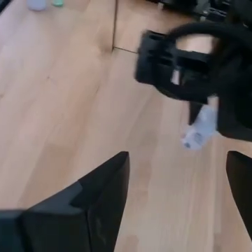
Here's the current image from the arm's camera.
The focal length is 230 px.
<question>If we only count the gripper's forward direction, how far is the held bottle seen at 198,131 from the fingertips? Answer in centimetres.</question>
<answer>16.7</answer>
<question>how far left-right is the held bottle seen at 198,131 relative to the hand
Answer in centimetres.</question>
<answer>4.0 to the right</answer>
